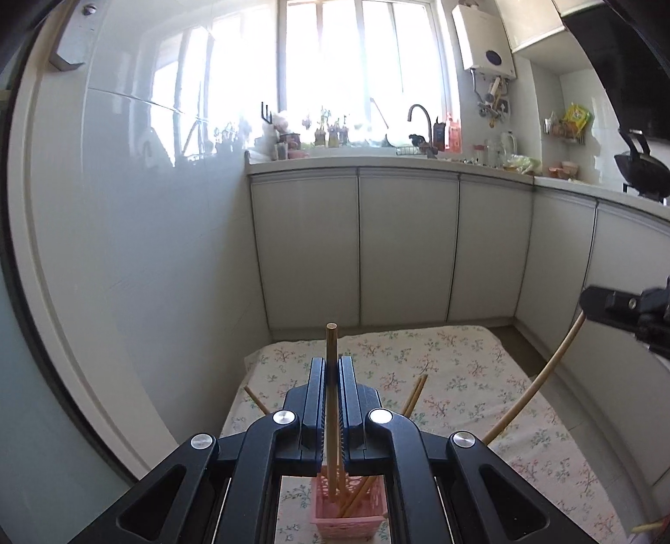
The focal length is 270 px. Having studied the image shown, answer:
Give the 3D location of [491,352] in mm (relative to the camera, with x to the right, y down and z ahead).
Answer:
(382, 188, 549)

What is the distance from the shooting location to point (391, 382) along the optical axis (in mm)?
500

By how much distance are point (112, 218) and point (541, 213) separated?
1393mm

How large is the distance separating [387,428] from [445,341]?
60.4 cm

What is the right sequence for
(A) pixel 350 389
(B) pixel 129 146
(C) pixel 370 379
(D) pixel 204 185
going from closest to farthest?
(A) pixel 350 389, (B) pixel 129 146, (C) pixel 370 379, (D) pixel 204 185

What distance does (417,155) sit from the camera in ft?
4.191

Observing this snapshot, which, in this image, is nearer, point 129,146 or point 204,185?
point 129,146

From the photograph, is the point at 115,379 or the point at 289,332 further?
the point at 289,332

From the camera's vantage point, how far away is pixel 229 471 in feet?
0.193

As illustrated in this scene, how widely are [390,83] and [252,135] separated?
1.013 meters

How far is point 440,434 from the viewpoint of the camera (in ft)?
1.199

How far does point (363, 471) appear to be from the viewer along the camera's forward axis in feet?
0.208

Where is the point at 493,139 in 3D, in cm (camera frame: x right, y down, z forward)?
(98.7, -85.8, 132.8)

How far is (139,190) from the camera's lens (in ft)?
1.153

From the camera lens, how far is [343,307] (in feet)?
3.659

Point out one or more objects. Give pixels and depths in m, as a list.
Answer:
- tablecloth [461, 351]: 0.567 m
- pink basket [350, 522]: 0.169 m
- chopstick [331, 338]: 0.115 m

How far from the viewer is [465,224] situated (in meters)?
0.999

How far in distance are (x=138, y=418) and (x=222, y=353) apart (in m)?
0.510
